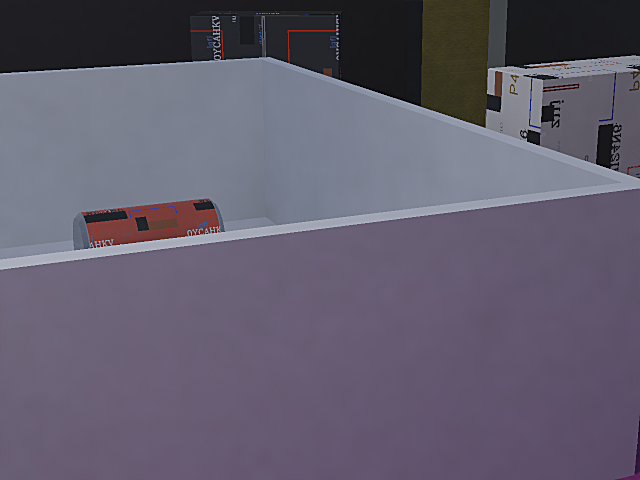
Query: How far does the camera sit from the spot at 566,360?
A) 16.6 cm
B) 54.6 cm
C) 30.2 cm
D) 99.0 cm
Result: B
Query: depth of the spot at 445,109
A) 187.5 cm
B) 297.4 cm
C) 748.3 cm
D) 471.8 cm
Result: D
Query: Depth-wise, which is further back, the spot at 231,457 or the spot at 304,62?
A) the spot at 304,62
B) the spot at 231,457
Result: A
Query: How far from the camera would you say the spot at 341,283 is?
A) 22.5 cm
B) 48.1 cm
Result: B
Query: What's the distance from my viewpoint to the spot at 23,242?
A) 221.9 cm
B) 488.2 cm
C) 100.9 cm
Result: C
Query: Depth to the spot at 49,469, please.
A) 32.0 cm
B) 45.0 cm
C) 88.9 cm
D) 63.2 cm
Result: B
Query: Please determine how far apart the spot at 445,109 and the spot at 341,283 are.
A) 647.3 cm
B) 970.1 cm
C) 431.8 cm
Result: C
